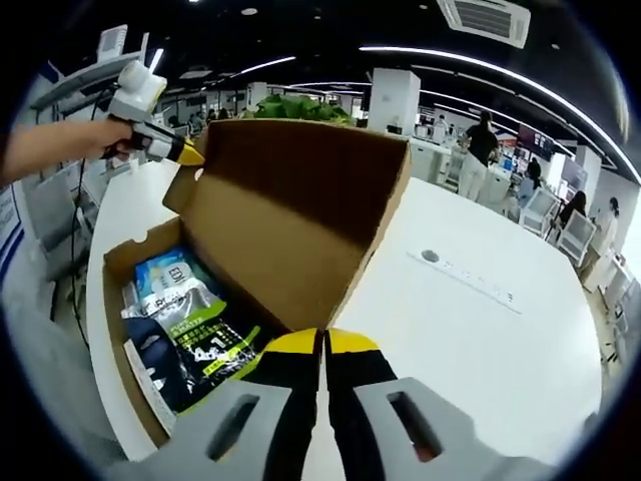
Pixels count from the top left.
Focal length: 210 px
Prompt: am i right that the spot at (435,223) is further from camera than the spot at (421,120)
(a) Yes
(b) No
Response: b

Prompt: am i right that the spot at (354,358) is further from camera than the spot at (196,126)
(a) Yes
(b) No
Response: b

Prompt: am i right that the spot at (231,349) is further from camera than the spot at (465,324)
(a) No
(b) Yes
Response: a

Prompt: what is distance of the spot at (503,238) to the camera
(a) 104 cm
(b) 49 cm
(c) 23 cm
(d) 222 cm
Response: b

